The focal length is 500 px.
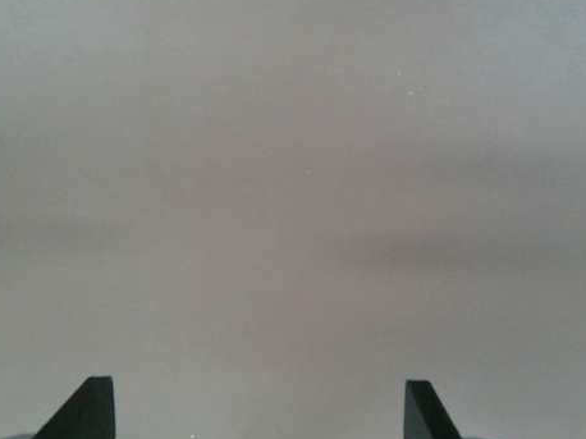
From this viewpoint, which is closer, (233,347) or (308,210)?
(308,210)

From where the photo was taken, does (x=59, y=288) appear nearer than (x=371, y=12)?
No

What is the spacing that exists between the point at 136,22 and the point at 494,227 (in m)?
0.42

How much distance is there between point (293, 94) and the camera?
482mm

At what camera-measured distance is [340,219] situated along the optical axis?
0.52 metres

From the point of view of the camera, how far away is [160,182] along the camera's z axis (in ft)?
1.66

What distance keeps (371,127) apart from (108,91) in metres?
0.26

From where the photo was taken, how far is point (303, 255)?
0.54 meters

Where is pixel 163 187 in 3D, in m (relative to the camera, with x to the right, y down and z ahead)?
(-0.133, -0.033, 0.509)

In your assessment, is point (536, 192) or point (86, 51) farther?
point (536, 192)

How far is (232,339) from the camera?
566 mm

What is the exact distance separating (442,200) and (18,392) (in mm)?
533

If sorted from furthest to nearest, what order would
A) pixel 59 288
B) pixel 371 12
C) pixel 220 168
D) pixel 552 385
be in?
pixel 552 385, pixel 59 288, pixel 220 168, pixel 371 12

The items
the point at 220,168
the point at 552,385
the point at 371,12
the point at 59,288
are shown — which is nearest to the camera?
the point at 371,12

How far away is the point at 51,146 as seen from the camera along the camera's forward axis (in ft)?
1.62

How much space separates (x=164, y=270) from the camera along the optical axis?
0.54m

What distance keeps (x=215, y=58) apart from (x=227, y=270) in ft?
0.72

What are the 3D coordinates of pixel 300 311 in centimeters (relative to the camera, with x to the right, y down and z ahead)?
(0.8, 10.3, 55.6)

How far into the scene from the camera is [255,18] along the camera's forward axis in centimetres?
46.0

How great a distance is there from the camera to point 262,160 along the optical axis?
1.648 feet

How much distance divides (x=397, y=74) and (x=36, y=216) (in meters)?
0.40

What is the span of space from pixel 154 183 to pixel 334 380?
307mm

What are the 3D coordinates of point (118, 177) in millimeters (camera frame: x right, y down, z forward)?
(-178, -43, 504)
